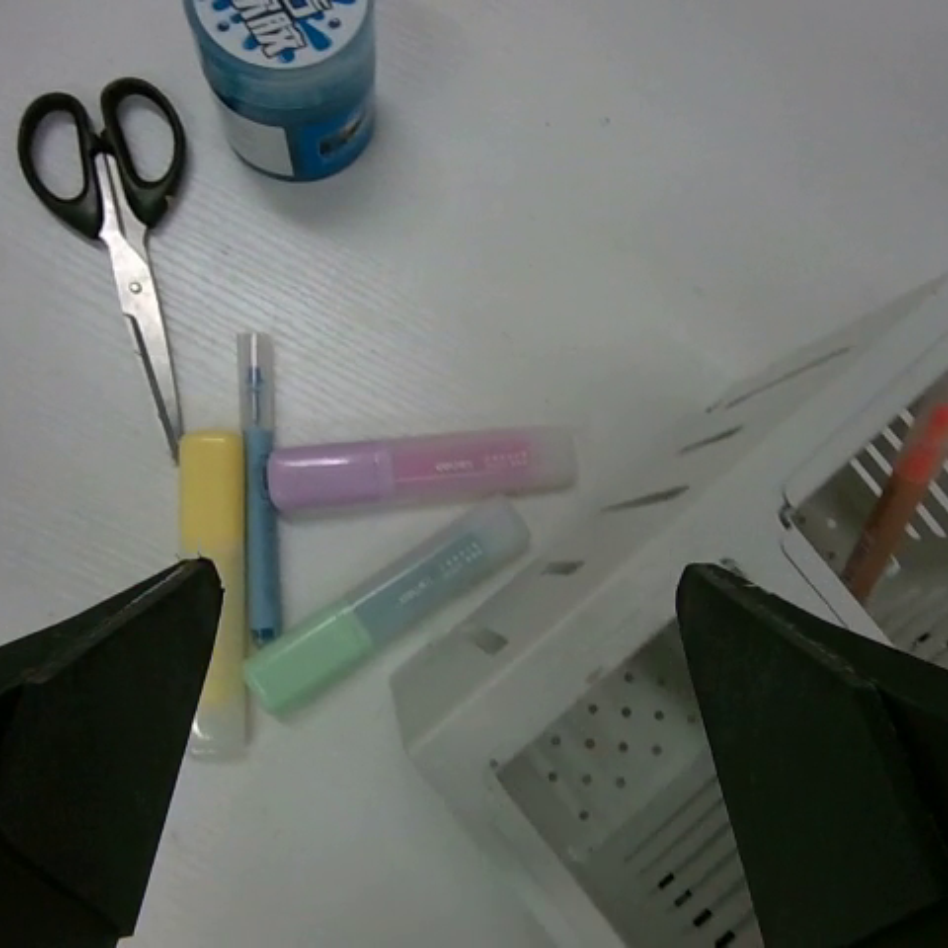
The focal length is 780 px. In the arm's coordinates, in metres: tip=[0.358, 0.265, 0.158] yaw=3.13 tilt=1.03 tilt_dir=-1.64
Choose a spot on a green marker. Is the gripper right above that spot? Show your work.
Green marker: pixel (382, 607)
Going straight down, the gripper lands at: (414, 590)
Offset right in the image ≈ -0.012 m
Offset up in the image ≈ -0.006 m
Image right, in the arm's axes = (cos(yaw), sin(yaw)) = (cos(3.13), sin(3.13)) = (-1.000, 0.012)
Image up, in the arm's axes = (-sin(yaw), cos(yaw)) = (-0.012, -1.000)
Move = offset right × image right + offset up × image up = -0.012 × (-1.000, 0.012) + (-0.006) × (-0.012, -1.000) = (0.012, 0.006) m
New position = tip + move = (0.358, 0.265) + (0.012, 0.006) = (0.370, 0.271) m
Length of the move = √(0.012² + 0.006²) = 0.013 m
Lined up (within 0.02 m)? 0.013 < 0.02, so yes
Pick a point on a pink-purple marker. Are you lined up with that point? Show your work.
Pink-purple marker: pixel (419, 473)
Going straight down, the gripper lands at: (414, 590)
Offset right in the image ≈ 0.001 m
Offset up in the image ≈ 0.044 m
Image right, in the arm's axes = (cos(yaw), sin(yaw)) = (cos(3.13), sin(3.13)) = (-1.000, 0.012)
Image up, in the arm's axes = (-sin(yaw), cos(yaw)) = (-0.012, -1.000)
Move = offset right × image right + offset up × image up = 0.001 × (-1.000, 0.012) + 0.044 × (-0.012, -1.000) = (-0.002, -0.044) m
New position = tip + move = (0.358, 0.265) + (-0.002, -0.044) = (0.356, 0.221) m
Length of the move = √((-0.002)² + (-0.044)²) = 0.044 m
Lined up (within 0.02 m)? 0.044 ≥ 0.02, so no
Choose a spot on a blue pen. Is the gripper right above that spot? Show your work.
Blue pen: pixel (259, 494)
Going straight down, the gripper lands at: (414, 590)
Offset right in the image ≈ -0.057 m
Offset up in the image ≈ 0.035 m
Image right, in the arm's axes = (cos(yaw), sin(yaw)) = (cos(3.13), sin(3.13)) = (-1.000, 0.012)
Image up, in the arm's axes = (-sin(yaw), cos(yaw)) = (-0.012, -1.000)
Move = offset right × image right + offset up × image up = -0.057 × (-1.000, 0.012) + 0.035 × (-0.012, -1.000) = (0.057, -0.036) m
New position = tip + move = (0.358, 0.265) + (0.057, -0.036) = (0.415, 0.229) m
Length of the move = √(0.057² + (-0.036)²) = 0.067 m
Lined up (within 0.02 m)? 0.067 ≥ 0.02, so no
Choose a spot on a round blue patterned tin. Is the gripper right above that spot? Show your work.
Round blue patterned tin: pixel (285, 62)
Going straight down, the gripper lands at: (414, 590)
Offset right in the image ≈ -0.046 m
Offset up in the image ≈ 0.170 m
Image right, in the arm's axes = (cos(yaw), sin(yaw)) = (cos(3.13), sin(3.13)) = (-1.000, 0.012)
Image up, in the arm's axes = (-sin(yaw), cos(yaw)) = (-0.012, -1.000)
Move = offset right × image right + offset up × image up = -0.046 × (-1.000, 0.012) + 0.170 × (-0.012, -1.000) = (0.044, -0.171) m
New position = tip + move = (0.358, 0.265) + (0.044, -0.171) = (0.402, 0.094) m
Length of the move = √(0.044² + (-0.171)²) = 0.177 m
Lined up (within 0.02 m)? 0.177 ≥ 0.02, so no
